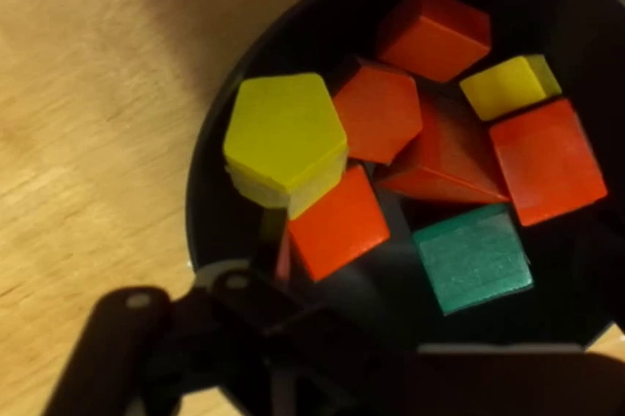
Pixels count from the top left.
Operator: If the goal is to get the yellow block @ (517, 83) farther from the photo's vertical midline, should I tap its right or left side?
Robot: left
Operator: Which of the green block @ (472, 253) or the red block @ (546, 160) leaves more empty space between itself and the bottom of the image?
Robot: the red block
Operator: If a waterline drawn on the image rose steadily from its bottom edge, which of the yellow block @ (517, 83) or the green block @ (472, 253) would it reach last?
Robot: the yellow block
